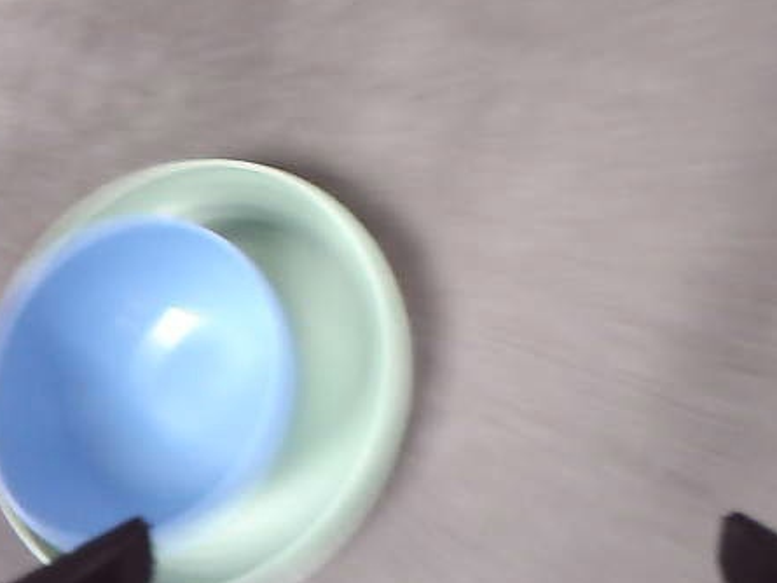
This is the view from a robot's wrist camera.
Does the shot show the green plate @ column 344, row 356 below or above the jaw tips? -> Above.
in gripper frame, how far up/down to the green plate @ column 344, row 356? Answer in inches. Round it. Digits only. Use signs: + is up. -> -2
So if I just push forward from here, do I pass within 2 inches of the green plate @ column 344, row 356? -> No.
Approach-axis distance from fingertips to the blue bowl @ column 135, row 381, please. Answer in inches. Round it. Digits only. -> 9
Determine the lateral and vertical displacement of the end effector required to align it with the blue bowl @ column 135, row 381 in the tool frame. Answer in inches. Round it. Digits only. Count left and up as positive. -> [5, -3]
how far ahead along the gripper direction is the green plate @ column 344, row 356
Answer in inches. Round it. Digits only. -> 8
